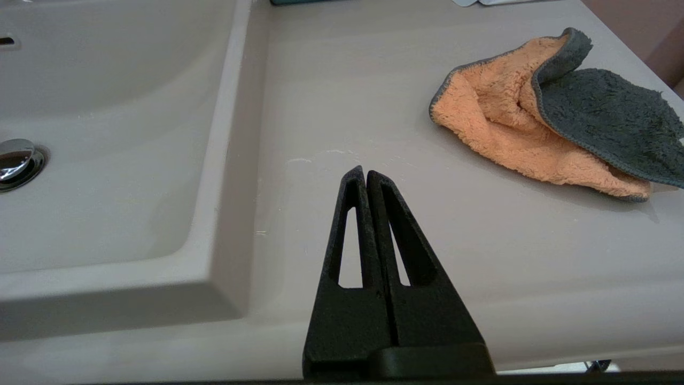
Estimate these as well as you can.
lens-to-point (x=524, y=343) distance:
199 mm
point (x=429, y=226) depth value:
238 mm
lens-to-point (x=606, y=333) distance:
199 mm
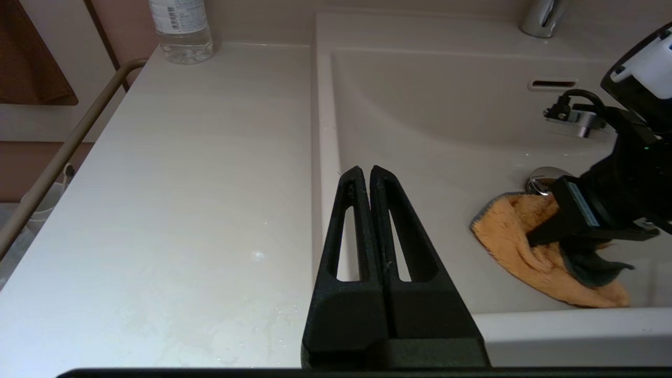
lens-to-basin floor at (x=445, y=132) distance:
475 mm
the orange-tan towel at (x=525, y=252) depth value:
347 mm
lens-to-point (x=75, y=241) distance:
279 mm
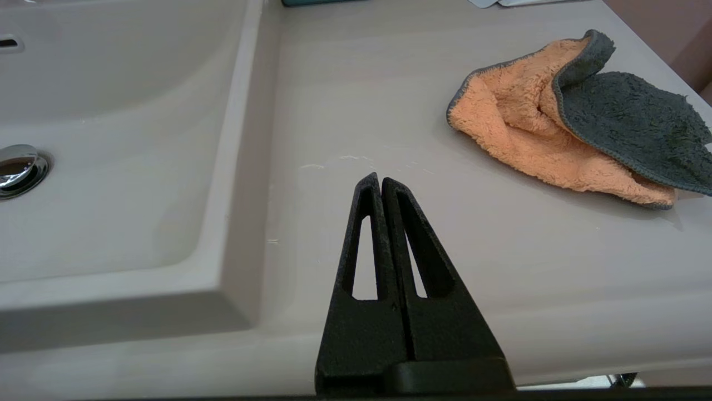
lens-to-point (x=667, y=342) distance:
201 mm
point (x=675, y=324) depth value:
201 mm
